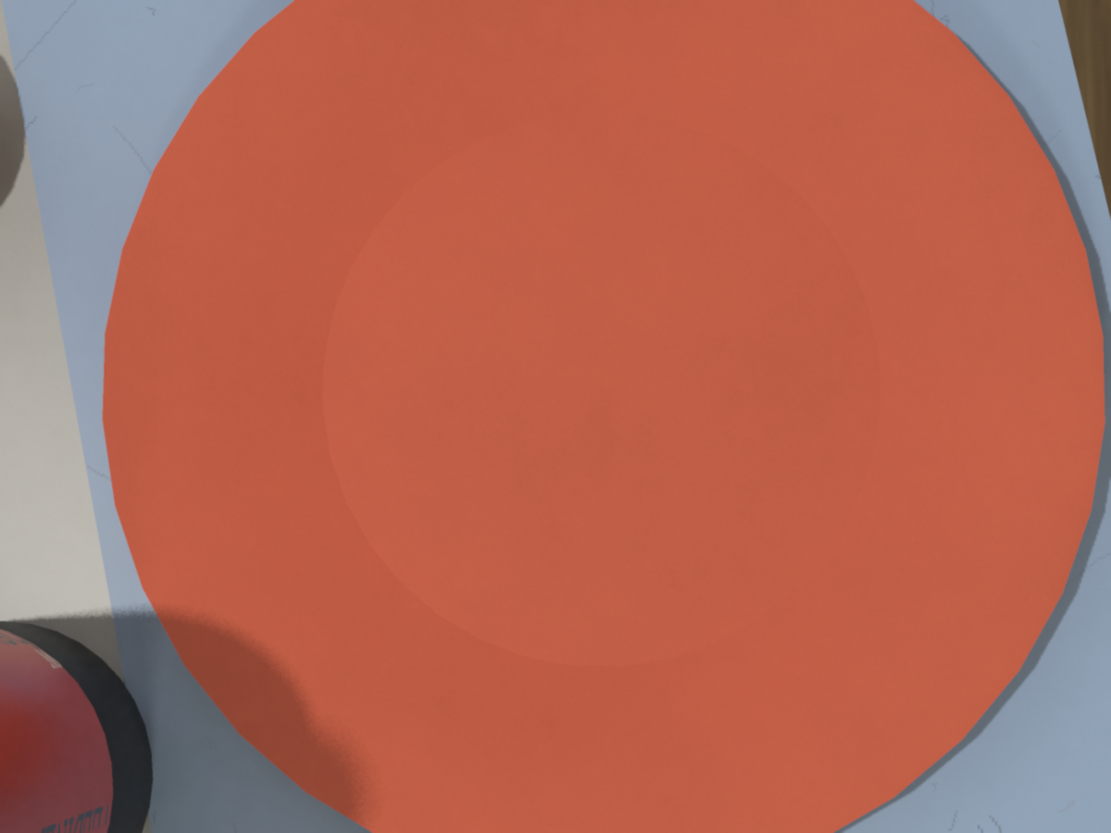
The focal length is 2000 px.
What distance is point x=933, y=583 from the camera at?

18.7 inches

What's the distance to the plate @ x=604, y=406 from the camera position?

19.3 inches

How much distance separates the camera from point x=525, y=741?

18.7 inches

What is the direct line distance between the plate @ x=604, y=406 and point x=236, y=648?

4.2 inches

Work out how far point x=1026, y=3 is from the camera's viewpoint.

19.7 inches

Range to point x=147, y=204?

18.9 inches

